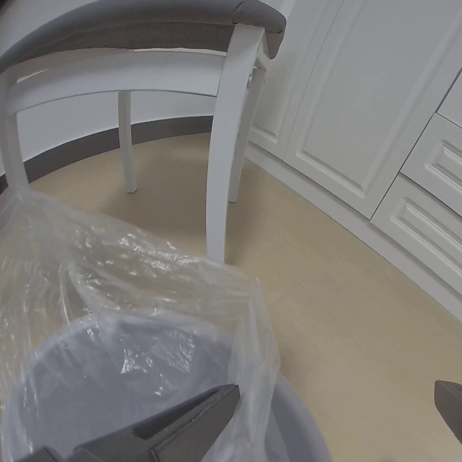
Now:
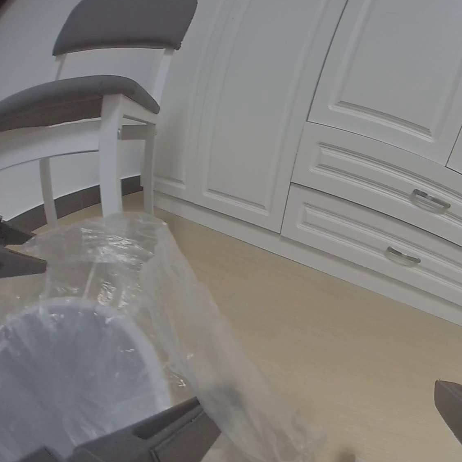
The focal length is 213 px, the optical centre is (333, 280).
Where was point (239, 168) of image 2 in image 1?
[344, 139]
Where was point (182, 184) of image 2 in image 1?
[274, 137]
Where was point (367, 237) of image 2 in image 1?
[459, 254]
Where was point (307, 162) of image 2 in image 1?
[423, 157]
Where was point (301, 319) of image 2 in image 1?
[374, 321]
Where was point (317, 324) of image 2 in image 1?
[388, 330]
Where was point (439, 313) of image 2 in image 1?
out of view
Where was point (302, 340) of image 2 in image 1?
[372, 343]
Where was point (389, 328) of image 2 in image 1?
[449, 351]
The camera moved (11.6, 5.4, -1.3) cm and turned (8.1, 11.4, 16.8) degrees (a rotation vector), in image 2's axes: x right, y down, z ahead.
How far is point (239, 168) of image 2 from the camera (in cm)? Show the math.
Match in image 1: (344, 139)
Lens distortion: too large to triangulate
Estimated depth ≈ 61.5 cm
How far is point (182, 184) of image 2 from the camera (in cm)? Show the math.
Match in image 1: (274, 137)
Lens distortion: too large to triangulate
Estimated depth ≈ 68.6 cm
